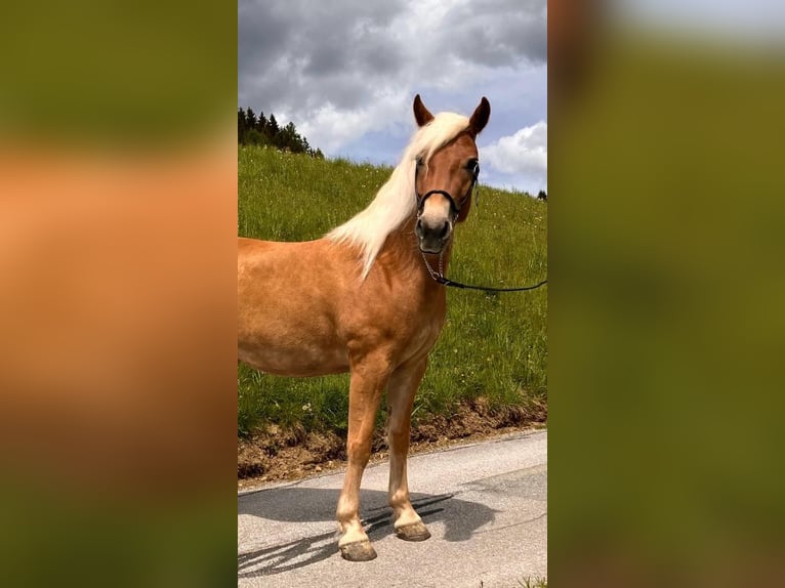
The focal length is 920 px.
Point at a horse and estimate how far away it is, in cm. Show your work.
Position in the image: (368, 303)
Endpoints: (343, 557), (417, 94)
Span in pixels = √((417 - 343)² + (557 - 94)²) = 469 px
Physical span ≈ 188.0 cm
Distance from the camera = focal length · physical span / span in pixels = 920 · 188.0 / 469 = 368.8 cm
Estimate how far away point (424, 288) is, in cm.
367.2
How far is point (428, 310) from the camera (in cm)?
369.6
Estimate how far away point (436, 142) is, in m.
3.44
